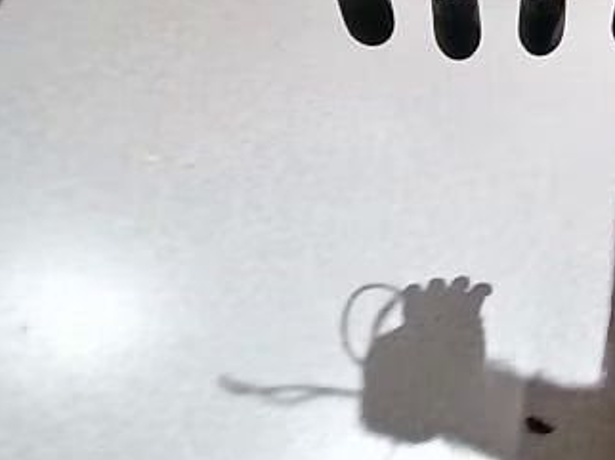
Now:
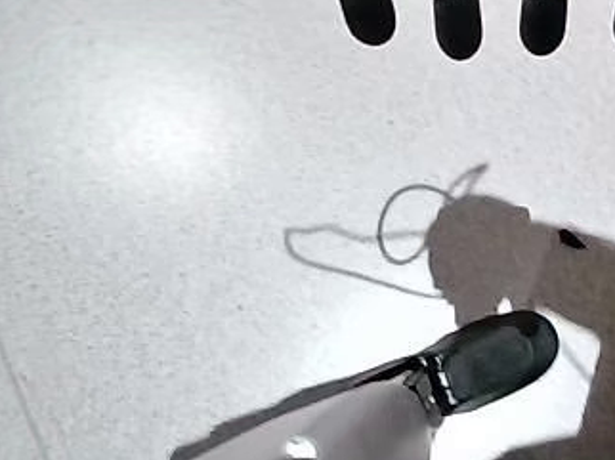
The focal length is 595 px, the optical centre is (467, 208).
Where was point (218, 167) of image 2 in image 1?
[174, 434]
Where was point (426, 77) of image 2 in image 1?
[370, 293]
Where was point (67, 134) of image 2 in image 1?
[7, 435]
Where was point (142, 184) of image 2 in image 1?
out of view
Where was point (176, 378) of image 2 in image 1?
out of view
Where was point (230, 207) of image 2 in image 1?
out of view
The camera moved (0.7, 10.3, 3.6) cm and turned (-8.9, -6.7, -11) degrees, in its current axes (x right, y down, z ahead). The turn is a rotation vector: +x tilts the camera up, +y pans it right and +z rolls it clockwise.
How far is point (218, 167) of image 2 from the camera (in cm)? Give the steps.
Match in image 1: (174, 434)
Lens distortion: small
Corrected for the turn = (174, 434) rotated by (8.9, 6.7, 11) degrees = (239, 278)
Disparity in y = 278 - 167 = 111 px
Pixels from centre = 278 - 208 = 70 px
Depth = (focal length * move down - pixels from centre * move ahead) / disparity = (595 * 10.3 - 70 * 3.6) / 111 = (6128.5 - 252) / 111 = 5876.5 / 111 = 52.9 cm
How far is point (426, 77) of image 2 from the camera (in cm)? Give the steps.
Match in image 1: (370, 293)
Lens distortion: small
Corrected for the turn = (370, 293) rotated by (8.9, 6.7, 11) degrees = (435, 187)
Disparity in y = 187 - 77 = 110 px
Pixels from centre = 187 - 208 = -21 px
Depth = (focal length * move down - pixels from centre * move ahead) / disparity = (595 * 10.3 - (-21) * 3.6) / 110 = (6128.5 - (-75.6)) / 110 = 6204.1 / 110 = 56.4 cm
